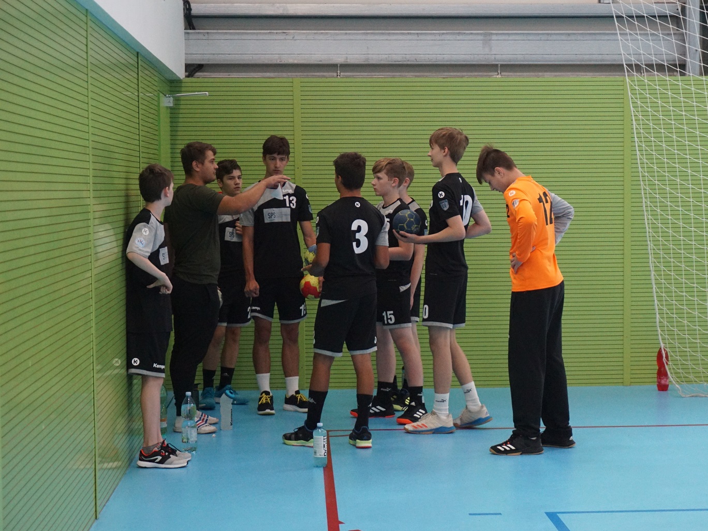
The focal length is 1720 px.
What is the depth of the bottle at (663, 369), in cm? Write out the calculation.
Edge pixels: (662, 347), (662, 391)
Actual size ~ 32.3 cm
Size in the image = 391 - 347 = 44 px
Distance = focal length * actual size / size in the image = 1720 * 32.3 / 44 = 1262.6 cm
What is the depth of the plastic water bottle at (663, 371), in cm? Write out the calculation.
Edge pixels: (662, 347), (662, 391)
Actual size ~ 32.1 cm
Size in the image = 391 - 347 = 44 px
Distance = focal length * actual size / size in the image = 1720 * 32.1 / 44 = 1254.8 cm
